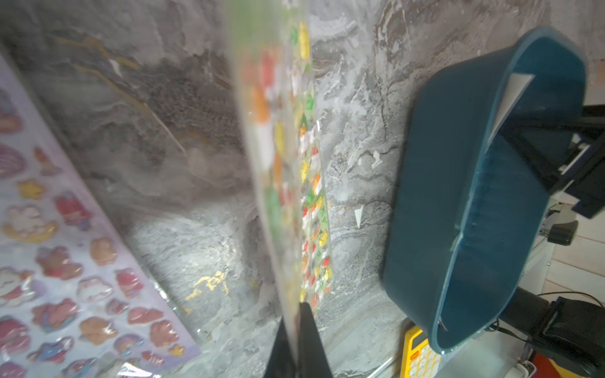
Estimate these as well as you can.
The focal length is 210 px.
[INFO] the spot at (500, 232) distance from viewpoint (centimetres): 23.7
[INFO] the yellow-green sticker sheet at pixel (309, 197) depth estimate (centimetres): 15.0
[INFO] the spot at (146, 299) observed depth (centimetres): 12.8
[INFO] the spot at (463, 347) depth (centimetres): 39.8
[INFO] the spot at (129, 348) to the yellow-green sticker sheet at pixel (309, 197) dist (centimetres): 14.4
